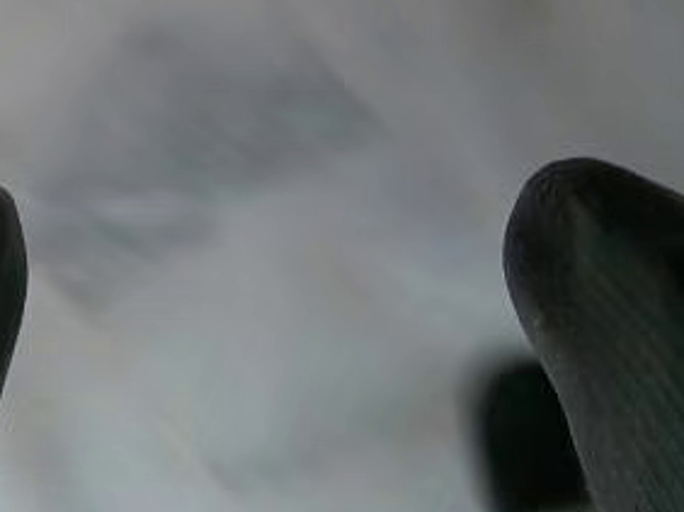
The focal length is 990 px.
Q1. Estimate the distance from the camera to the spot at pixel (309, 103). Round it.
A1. I'd say 67 cm.

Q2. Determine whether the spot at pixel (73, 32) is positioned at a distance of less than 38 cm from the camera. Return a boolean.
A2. false

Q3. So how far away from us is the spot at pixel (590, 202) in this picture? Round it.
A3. Roughly 9 cm from the viewpoint.

